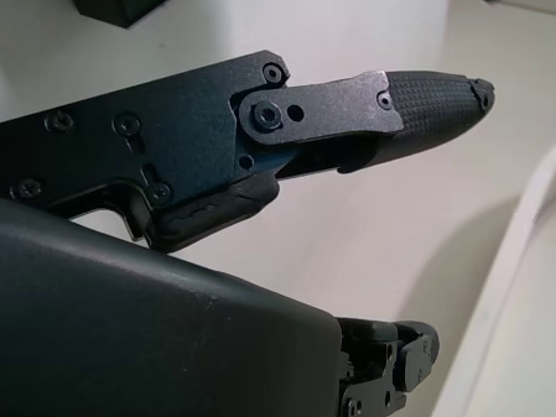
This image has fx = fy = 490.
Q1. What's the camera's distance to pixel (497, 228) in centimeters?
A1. Close to 100.4 cm.

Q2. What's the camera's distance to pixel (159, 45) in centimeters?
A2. Close to 32.2 cm.

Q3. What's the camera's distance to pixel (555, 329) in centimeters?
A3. Close to 83.3 cm.

